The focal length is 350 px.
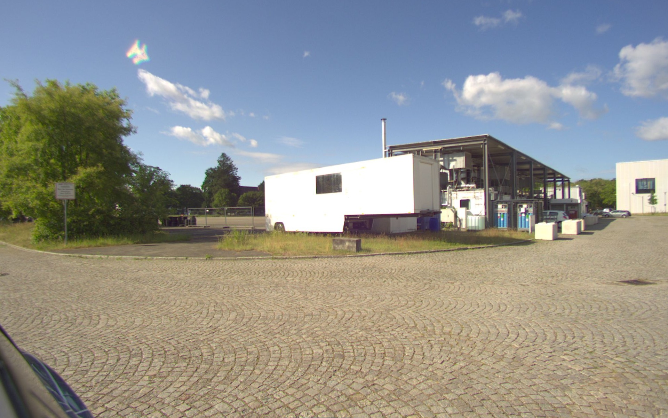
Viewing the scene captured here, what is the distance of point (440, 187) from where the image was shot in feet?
53.2

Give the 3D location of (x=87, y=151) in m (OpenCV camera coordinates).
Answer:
(-13.52, -3.07, 19.48)

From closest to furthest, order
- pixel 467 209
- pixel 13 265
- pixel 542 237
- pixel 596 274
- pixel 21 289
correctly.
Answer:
pixel 21 289, pixel 596 274, pixel 13 265, pixel 542 237, pixel 467 209

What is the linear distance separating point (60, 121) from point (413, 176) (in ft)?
57.7

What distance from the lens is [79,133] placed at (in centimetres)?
1766

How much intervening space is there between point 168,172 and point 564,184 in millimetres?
57833

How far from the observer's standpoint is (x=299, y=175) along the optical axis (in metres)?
19.3

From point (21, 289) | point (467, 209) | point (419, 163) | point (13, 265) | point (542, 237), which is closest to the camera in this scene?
point (21, 289)

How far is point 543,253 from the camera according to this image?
1270 centimetres

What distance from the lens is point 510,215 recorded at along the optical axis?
25.2m

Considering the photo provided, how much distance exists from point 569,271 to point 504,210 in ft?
55.9

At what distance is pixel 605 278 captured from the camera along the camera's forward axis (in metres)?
8.55

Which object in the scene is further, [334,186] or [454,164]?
[454,164]

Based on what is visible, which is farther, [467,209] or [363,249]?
[467,209]

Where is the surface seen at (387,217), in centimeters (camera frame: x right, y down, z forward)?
(271, 43, 1597)

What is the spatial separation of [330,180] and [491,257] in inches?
413

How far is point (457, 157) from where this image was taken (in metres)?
27.4

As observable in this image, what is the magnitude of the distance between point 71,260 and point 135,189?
9272 mm

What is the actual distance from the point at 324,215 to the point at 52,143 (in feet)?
48.9

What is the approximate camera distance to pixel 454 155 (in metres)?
27.6

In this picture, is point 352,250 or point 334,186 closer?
point 352,250

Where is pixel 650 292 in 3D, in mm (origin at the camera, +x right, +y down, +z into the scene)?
(6376, 1628, 6875)

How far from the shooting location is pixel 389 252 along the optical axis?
13.0 meters
